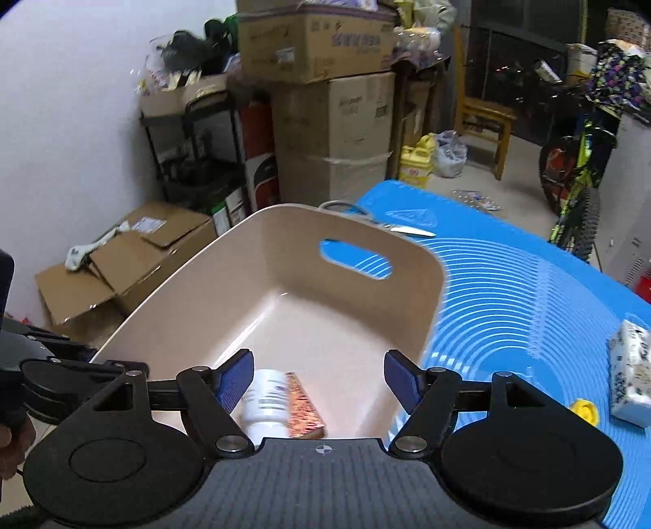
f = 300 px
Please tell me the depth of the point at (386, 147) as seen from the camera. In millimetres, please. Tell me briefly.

Approximately 1112 millimeters.

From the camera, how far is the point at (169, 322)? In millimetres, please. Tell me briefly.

Looks like 248 millimeters.

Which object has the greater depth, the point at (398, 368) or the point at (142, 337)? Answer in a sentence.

I think the point at (142, 337).

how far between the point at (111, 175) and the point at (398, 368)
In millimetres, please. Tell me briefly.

About 1191 millimeters apart.

